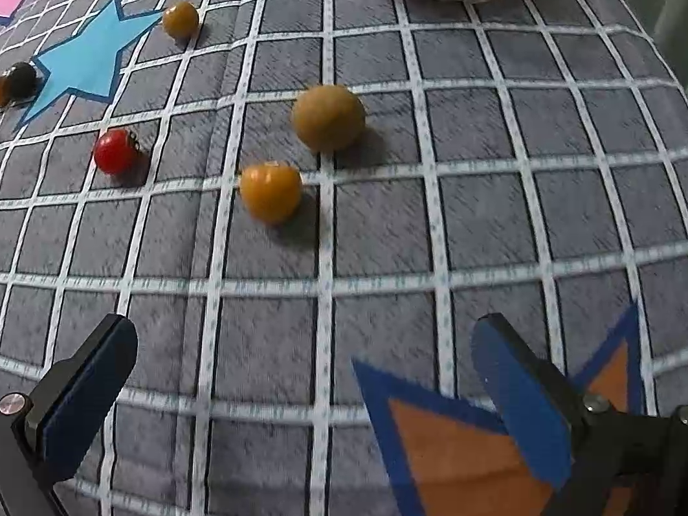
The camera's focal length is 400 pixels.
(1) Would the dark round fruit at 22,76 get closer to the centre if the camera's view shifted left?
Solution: Yes.
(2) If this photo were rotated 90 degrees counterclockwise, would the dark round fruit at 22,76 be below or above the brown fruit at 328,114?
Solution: Below.
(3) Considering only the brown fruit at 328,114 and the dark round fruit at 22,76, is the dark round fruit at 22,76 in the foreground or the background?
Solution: The background.
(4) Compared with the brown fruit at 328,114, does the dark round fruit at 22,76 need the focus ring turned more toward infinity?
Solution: Yes.
